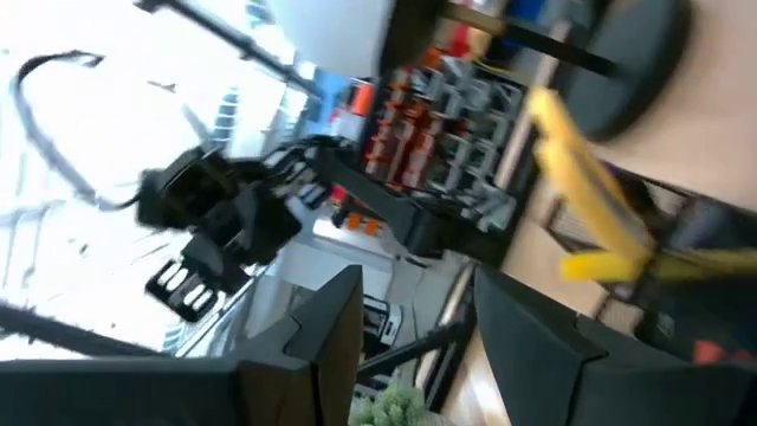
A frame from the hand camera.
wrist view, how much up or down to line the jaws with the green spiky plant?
0.338 m down

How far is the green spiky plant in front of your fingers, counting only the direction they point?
0.266 m

